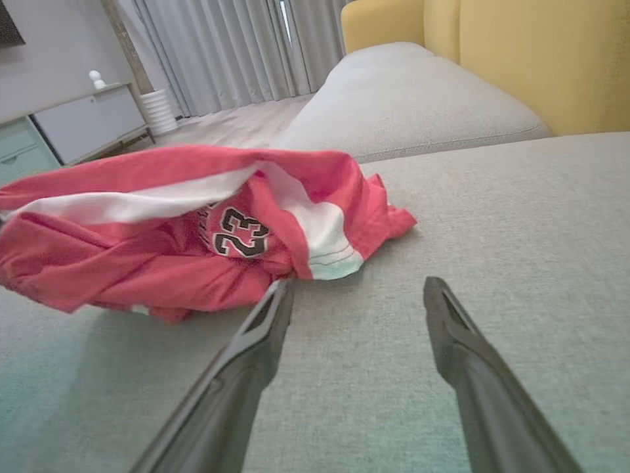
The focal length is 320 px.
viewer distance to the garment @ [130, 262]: 18.3 centimetres
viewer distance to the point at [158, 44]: 362.8 centimetres
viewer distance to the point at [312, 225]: 20.0 centimetres
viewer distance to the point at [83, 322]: 25.8 centimetres
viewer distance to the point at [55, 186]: 20.3 centimetres
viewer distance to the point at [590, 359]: 13.5 centimetres
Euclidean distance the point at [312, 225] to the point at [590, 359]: 16.3 centimetres
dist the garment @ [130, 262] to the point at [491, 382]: 18.2 centimetres
